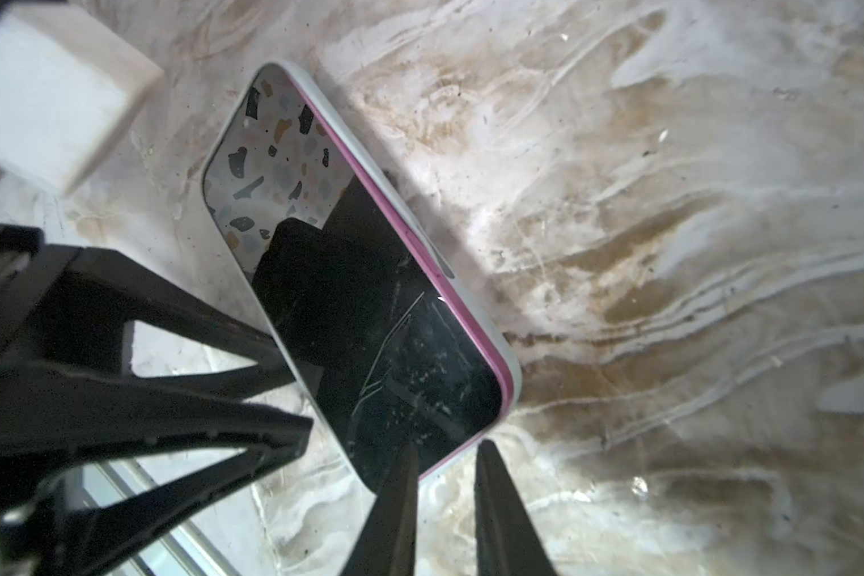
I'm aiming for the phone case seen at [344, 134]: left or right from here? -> left
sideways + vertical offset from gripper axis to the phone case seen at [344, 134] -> 3.5 cm to the left; 5.9 cm up
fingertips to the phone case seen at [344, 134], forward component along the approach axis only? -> 7.8 cm
